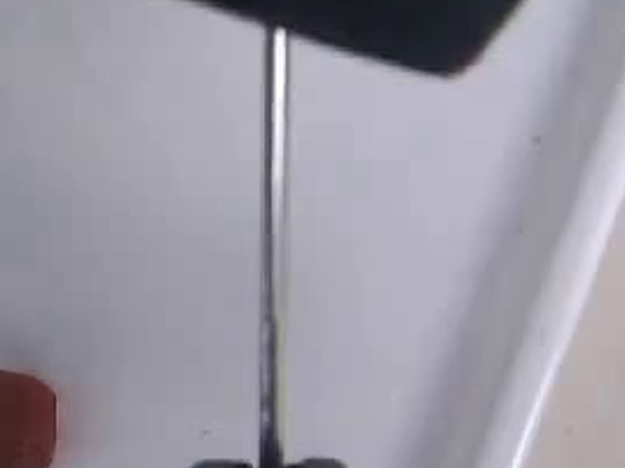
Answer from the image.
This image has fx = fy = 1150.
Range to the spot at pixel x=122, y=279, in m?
0.229 m
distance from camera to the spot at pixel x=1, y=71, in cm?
25.8 cm
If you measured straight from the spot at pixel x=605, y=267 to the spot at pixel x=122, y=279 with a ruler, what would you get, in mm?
94 mm
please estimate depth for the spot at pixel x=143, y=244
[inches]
9.0 in
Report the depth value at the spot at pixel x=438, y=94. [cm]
20.7 cm
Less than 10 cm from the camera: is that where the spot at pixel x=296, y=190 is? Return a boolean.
false
